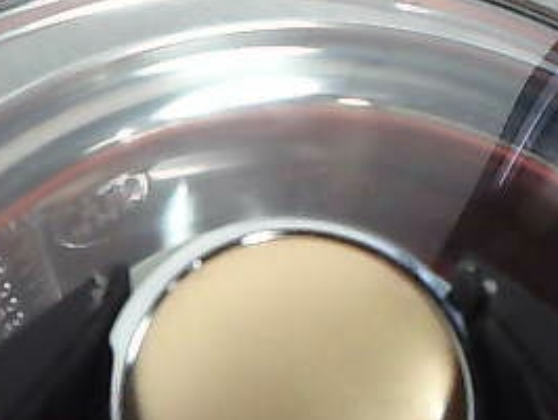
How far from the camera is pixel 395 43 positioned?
0.602 ft

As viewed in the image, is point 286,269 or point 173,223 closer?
point 286,269

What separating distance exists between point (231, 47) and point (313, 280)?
0.085 m

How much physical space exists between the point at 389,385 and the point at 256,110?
90mm

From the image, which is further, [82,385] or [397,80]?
[397,80]

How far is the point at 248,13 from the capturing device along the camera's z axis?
184mm

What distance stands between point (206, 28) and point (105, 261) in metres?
0.048

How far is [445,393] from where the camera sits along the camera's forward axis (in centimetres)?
10.5

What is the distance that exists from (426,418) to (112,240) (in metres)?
0.090

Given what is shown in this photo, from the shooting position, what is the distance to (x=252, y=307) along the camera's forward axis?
0.353ft

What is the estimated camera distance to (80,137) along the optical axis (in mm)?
179

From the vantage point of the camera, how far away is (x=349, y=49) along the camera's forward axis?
184mm

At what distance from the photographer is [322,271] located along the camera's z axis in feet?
0.359

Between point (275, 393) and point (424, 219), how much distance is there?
0.279ft

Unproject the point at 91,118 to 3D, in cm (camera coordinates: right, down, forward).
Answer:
(-3.5, -1.7, 18.0)

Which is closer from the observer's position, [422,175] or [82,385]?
[82,385]

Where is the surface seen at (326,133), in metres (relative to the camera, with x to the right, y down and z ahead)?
(0.009, -0.015, 0.185)

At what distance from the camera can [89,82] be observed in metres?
0.180

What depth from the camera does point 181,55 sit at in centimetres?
18.2

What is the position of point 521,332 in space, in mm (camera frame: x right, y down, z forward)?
(27, 13, 107)

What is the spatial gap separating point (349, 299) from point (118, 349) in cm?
2.7
